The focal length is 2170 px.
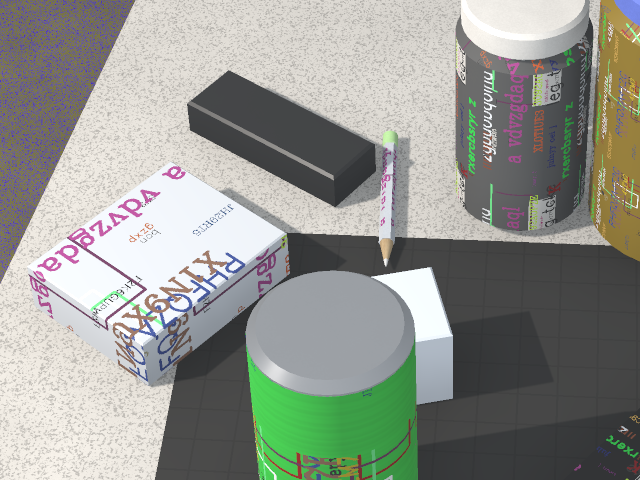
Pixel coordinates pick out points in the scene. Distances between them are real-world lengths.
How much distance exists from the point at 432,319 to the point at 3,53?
126.2 centimetres

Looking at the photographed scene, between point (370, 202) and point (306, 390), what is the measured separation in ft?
0.84

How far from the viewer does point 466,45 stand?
98.6 cm

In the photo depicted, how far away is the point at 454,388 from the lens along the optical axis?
979 millimetres

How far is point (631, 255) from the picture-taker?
3.358ft

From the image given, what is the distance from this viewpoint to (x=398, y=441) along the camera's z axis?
0.86m

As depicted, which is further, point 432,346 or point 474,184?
point 474,184

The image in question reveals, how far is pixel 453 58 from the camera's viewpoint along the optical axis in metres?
1.14

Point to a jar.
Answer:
[522, 110]

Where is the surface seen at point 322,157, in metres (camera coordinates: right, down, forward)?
(0.001, -0.040, 1.062)

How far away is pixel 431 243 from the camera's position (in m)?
1.04

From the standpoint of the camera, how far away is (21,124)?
2064 millimetres

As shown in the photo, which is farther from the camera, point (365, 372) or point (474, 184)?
point (474, 184)

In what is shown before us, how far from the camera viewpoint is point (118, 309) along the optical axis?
3.227 ft

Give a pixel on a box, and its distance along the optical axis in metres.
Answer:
[159, 271], 1.000 metres

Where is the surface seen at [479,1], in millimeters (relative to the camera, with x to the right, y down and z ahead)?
(72, -107, 980)

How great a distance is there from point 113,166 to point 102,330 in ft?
0.43

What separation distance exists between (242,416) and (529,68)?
20.2 centimetres

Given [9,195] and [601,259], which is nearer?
[601,259]
